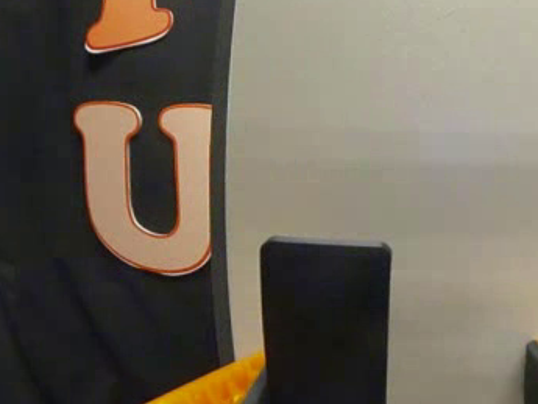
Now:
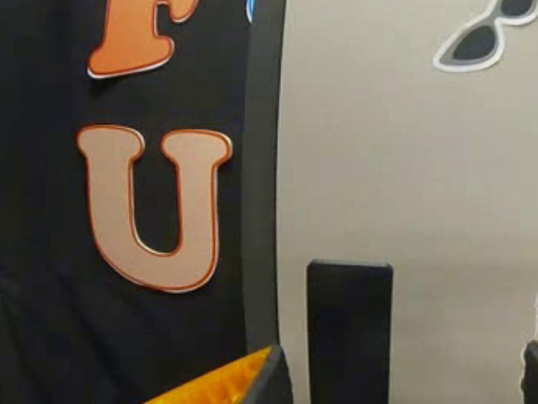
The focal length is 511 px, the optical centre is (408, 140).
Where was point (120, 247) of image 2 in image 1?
[117, 228]
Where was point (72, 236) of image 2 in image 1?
[68, 217]
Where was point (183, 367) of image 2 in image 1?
[182, 355]
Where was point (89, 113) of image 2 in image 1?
[86, 89]
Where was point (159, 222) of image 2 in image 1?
[156, 201]
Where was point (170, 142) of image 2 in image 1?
[168, 117]
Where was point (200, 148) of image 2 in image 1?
[197, 123]
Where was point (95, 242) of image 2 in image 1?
[92, 223]
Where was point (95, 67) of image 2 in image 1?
[93, 42]
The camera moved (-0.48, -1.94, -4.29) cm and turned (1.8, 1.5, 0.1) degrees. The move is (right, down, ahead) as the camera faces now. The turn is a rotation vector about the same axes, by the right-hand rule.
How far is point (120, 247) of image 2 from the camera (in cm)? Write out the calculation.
Same point in image 1: (117, 228)
Lens distortion: too large to triangulate
Depth by eye: about 75.9 cm
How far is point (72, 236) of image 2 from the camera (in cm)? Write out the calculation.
Same point in image 1: (68, 217)
Lens distortion: too large to triangulate
Depth by eye: about 76.6 cm
